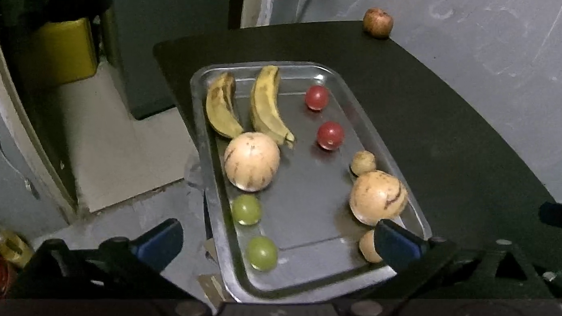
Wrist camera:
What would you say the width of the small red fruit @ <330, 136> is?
Around 30 millimeters

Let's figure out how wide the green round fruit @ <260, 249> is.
Around 24 millimeters

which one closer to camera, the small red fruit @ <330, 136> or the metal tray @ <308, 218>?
The metal tray

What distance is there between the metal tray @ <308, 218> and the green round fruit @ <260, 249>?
Around 68 millimeters

